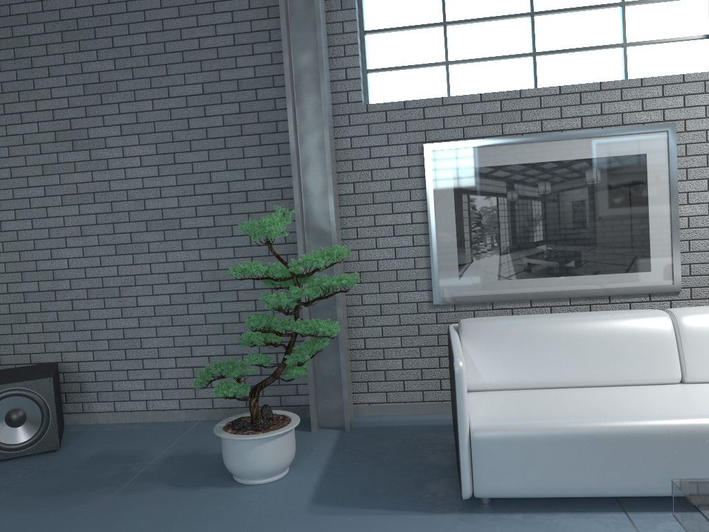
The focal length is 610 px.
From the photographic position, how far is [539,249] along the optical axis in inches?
149

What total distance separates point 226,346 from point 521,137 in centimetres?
232

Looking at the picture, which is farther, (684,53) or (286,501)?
(684,53)

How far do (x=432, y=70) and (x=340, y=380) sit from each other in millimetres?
2081

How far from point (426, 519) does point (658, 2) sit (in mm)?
3356

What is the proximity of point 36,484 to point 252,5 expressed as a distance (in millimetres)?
3072

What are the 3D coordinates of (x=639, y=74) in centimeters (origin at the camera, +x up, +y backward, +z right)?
(120, -385, 178)

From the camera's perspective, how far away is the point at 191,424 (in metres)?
4.08

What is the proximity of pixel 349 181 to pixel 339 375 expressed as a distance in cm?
123

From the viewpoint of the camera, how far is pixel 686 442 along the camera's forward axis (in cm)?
244

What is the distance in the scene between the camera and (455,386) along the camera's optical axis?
8.36ft

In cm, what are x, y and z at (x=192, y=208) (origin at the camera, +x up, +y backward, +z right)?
(38, -407, -108)

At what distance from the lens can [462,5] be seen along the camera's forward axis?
395 cm

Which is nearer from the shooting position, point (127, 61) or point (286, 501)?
point (286, 501)

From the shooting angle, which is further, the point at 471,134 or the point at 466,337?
the point at 471,134

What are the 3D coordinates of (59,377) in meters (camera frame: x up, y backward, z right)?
(-0.78, -4.28, -2.05)

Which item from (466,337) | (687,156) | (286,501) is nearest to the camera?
(286,501)

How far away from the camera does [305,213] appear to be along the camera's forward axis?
3.76 metres

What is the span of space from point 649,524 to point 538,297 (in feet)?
5.36

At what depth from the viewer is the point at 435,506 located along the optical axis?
267 centimetres

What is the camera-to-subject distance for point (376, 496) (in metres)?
2.82

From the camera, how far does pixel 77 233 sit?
4.19 meters

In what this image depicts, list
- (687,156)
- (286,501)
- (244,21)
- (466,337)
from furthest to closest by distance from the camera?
(244,21)
(687,156)
(466,337)
(286,501)
